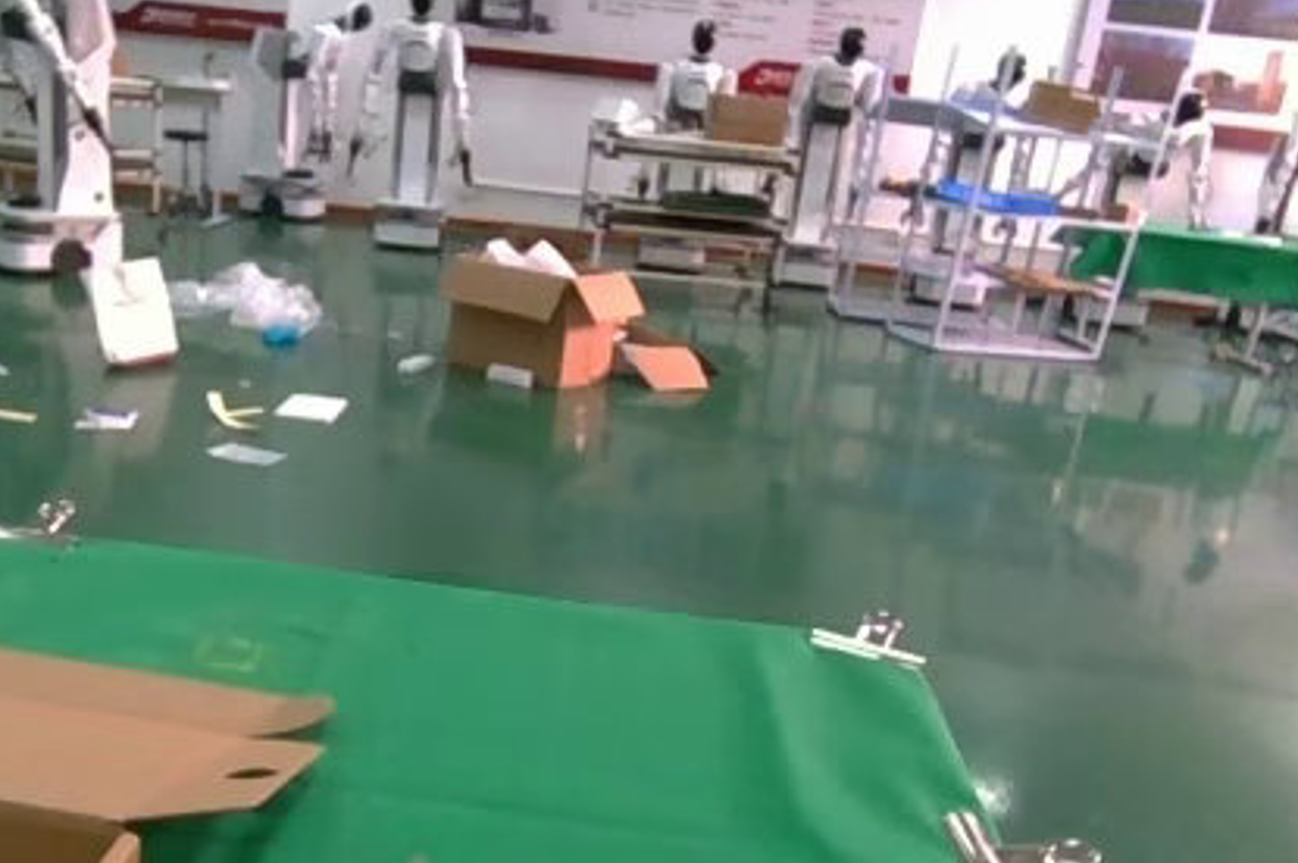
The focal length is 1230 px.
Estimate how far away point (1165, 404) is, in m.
5.11
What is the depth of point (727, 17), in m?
6.29
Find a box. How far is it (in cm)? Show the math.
Position in the image: (545, 326)
Edges: (451, 314), (618, 334)
Size in pixels = sqrt((618 - 451)**2 + (334 - 314)**2) = 168 px
Actual size ~ 62.7 cm
Distance = focal length * actual size / size in pixels = 1230 * 62.7 / 168 = 459.1 cm
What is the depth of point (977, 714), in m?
2.42
